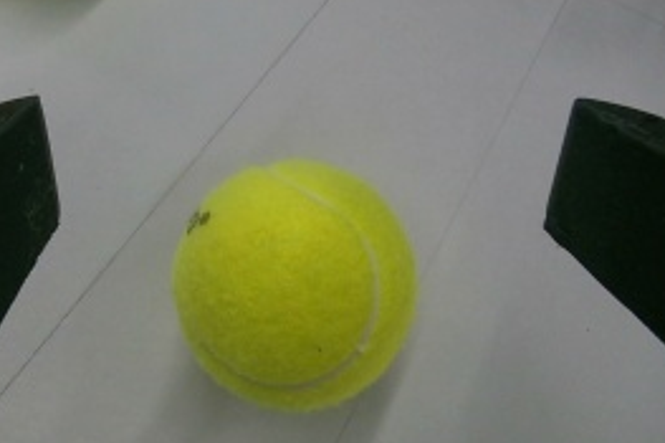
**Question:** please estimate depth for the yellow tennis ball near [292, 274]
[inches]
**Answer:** Maybe 4.8 in.

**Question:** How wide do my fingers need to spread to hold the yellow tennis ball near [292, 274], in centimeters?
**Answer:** I'd put it at 6.0 cm.

